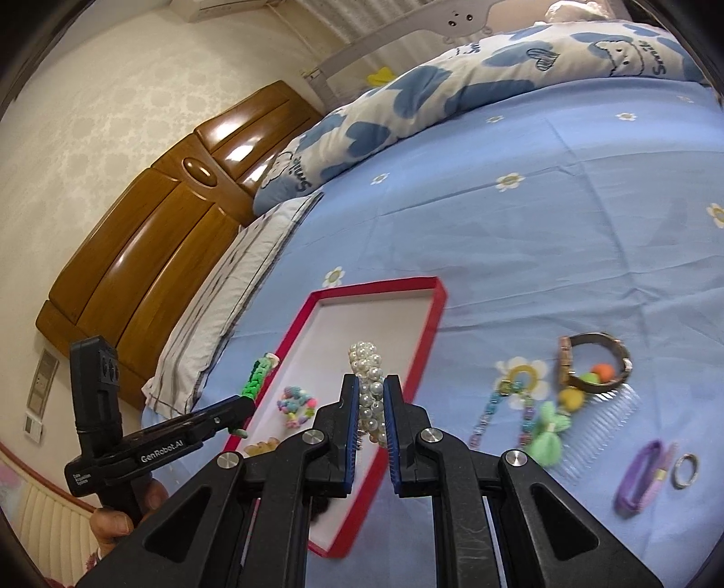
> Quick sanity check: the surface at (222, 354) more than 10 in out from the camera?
yep
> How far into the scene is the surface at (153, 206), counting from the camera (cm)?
75.9 cm
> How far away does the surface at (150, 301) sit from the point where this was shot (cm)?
74.4 cm
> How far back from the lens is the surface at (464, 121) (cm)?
56.9 cm
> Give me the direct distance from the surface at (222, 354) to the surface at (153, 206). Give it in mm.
717 mm
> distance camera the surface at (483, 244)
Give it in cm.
30.5 cm
